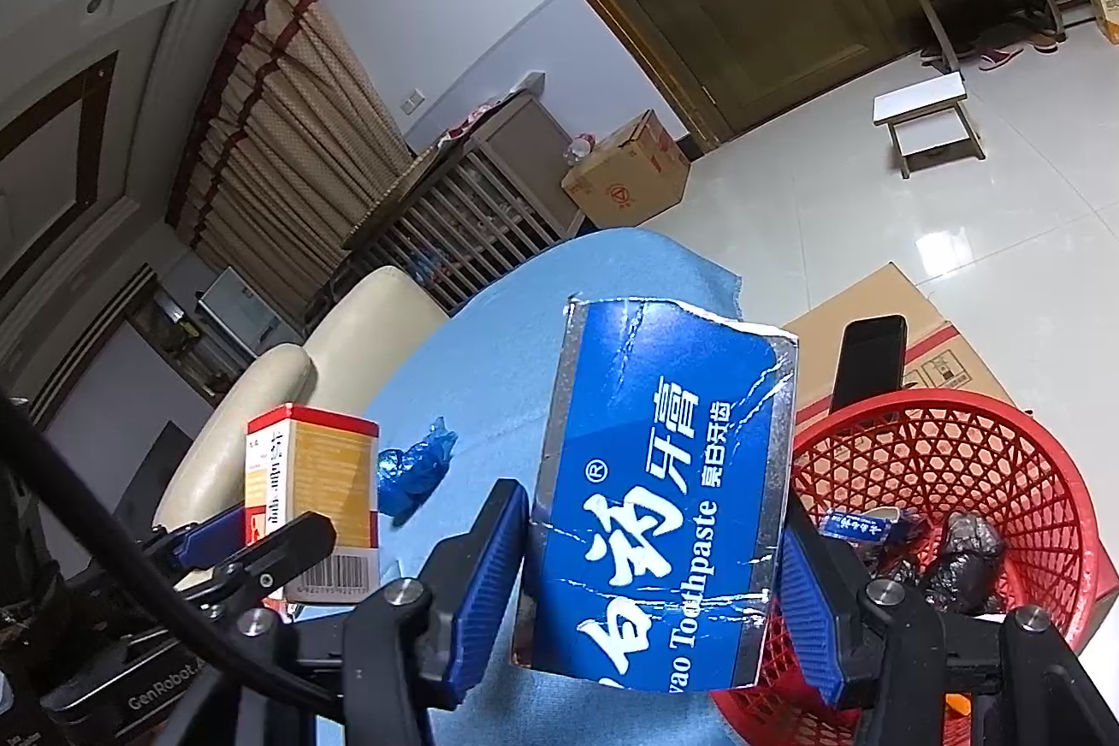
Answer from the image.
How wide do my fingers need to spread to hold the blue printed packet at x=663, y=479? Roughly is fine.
52 millimeters

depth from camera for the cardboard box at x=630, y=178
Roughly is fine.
2277 millimeters

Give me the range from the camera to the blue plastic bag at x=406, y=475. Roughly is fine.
501 millimeters

